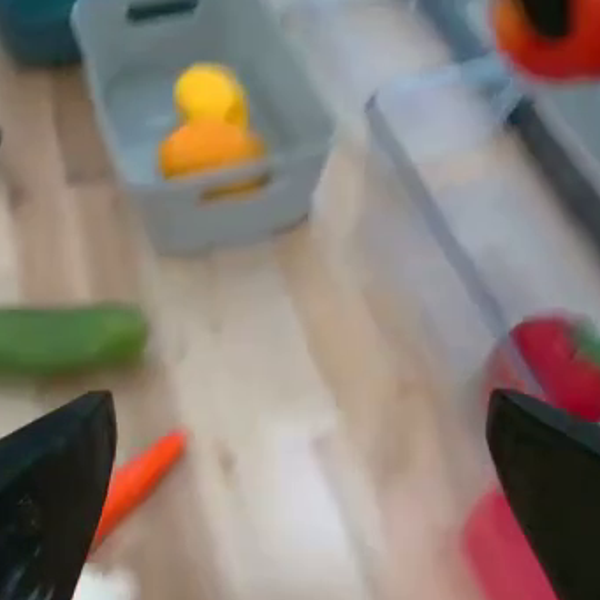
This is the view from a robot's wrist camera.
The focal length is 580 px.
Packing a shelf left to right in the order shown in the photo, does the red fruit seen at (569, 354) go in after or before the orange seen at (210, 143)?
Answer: after
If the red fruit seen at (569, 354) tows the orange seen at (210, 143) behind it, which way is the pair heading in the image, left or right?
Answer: right
